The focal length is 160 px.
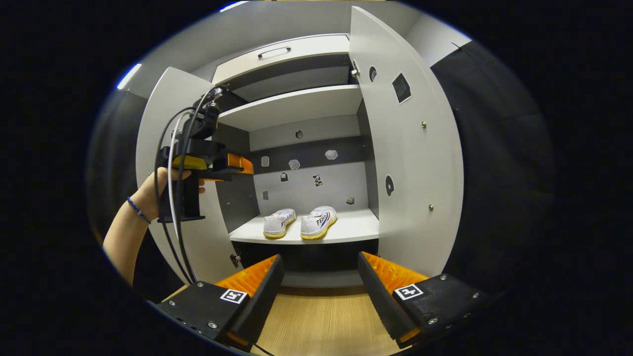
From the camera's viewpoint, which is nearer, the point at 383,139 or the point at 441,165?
the point at 441,165

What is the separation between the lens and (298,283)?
16.13 inches

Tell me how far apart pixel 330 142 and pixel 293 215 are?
36.9cm

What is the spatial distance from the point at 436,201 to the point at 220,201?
0.545 metres

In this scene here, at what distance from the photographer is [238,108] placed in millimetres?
419

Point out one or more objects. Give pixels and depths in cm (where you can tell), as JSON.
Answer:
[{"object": "shoe cabinet", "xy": [296, 104], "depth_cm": 46.4}, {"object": "wooden floor", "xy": [321, 321]}]

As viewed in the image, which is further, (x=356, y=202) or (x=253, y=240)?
(x=356, y=202)

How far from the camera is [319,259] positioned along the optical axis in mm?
548

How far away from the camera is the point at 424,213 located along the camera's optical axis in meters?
0.158

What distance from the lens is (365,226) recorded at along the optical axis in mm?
440

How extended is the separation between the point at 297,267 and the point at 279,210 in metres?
0.278

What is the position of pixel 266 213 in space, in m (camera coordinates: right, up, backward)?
(-0.240, -0.168, -0.700)

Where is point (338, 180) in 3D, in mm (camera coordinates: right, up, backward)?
(86, 8, -655)

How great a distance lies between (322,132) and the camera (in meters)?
0.641

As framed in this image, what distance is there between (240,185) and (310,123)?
41.5 centimetres

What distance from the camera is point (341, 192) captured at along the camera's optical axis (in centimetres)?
65.9

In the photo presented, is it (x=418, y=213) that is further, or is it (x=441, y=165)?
(x=418, y=213)

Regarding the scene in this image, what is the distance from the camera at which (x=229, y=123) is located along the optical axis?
1.641 feet
